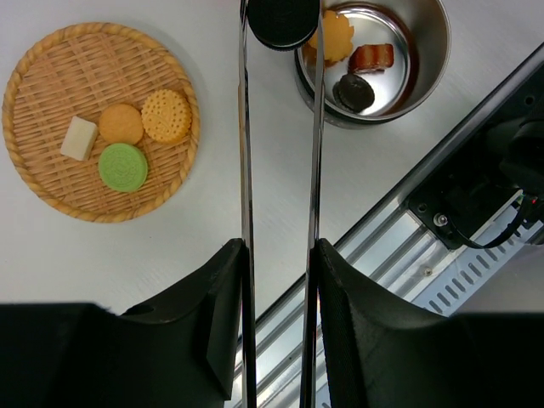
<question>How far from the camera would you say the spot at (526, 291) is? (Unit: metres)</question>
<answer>I'd estimate 0.332 metres.</answer>
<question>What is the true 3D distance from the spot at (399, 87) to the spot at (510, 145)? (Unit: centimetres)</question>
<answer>Estimated: 11.8 centimetres.</answer>
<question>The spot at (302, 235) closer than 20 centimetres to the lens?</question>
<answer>nope</answer>
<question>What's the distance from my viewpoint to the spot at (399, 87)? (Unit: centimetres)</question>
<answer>It's roughly 30.7 centimetres from the lens.</answer>
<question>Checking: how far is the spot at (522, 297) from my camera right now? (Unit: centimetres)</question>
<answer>Looks like 33.3 centimetres.</answer>
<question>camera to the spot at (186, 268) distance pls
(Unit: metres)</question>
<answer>I'd estimate 0.329 metres.</answer>
